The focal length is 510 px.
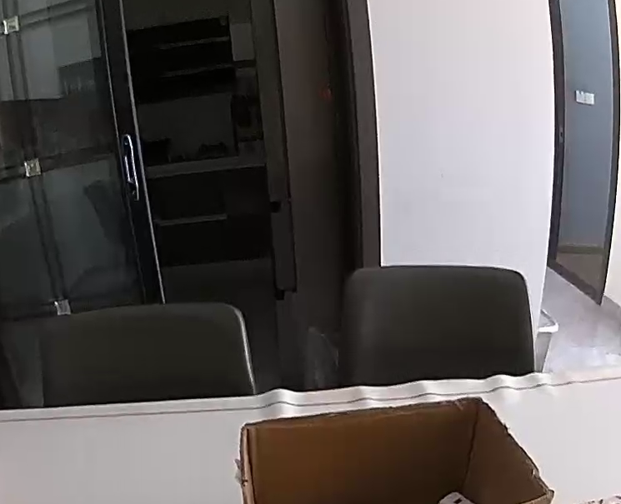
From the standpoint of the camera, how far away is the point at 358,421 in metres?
0.45

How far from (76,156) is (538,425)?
1490 millimetres

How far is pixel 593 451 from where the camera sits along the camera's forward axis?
0.59 m

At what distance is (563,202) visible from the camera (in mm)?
3658

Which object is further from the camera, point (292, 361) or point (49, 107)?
point (292, 361)

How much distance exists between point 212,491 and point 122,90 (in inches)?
51.23

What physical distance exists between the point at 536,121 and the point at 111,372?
1.44 metres

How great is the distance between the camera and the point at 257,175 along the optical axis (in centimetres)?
339.1

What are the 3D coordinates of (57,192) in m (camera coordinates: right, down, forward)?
(-0.817, -0.234, 1.549)

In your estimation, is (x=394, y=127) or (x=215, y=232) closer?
(x=394, y=127)

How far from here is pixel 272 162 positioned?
1.75m

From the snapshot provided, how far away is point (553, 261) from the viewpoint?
11.952 ft

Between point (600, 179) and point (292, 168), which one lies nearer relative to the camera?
point (292, 168)

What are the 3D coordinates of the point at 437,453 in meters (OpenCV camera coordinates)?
(0.132, 0.195, 0.476)

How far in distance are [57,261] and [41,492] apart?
1.23 meters

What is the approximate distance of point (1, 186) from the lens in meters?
1.51

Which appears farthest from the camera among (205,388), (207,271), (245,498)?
(207,271)

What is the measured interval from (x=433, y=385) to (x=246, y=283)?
98.85 inches

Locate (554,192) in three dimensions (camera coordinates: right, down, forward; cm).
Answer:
(187.0, -55.1, 364.3)

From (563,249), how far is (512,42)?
278.3 centimetres

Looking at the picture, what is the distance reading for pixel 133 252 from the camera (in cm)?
163.3

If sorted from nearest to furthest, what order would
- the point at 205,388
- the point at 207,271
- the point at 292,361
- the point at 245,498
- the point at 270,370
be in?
1. the point at 245,498
2. the point at 205,388
3. the point at 292,361
4. the point at 270,370
5. the point at 207,271

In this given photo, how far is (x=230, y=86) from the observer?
11.103ft
